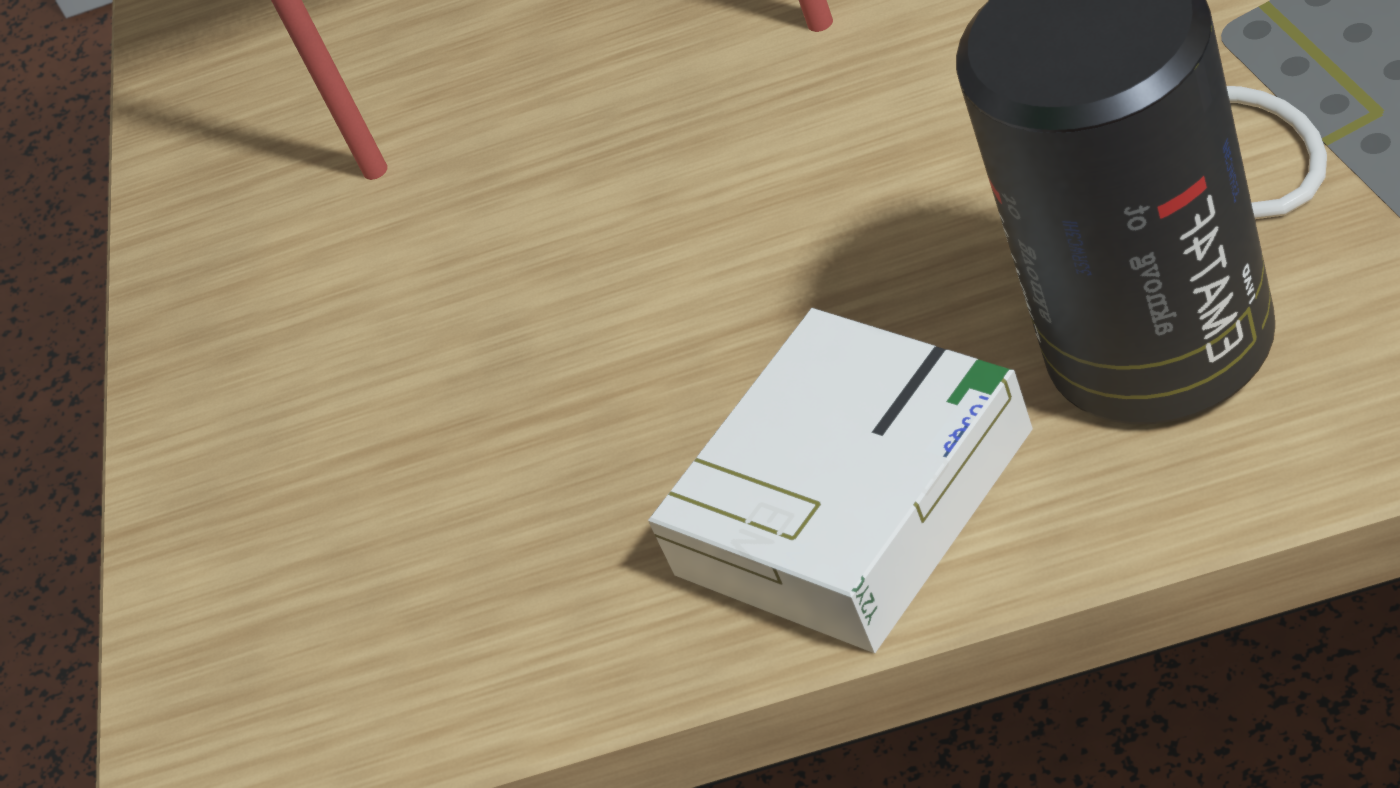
<question>Camera distance of the can seen at [1121, 199]? Roughly is fine.</question>
<answer>71 cm</answer>
<question>Quick sanity check: the box seen at [843, 477] more than 30 cm out from the camera? Reply YES or NO.</question>
<answer>YES</answer>
<question>Say the depth of the surface at [760, 601]. Roughly is fine.</question>
<answer>77 cm</answer>
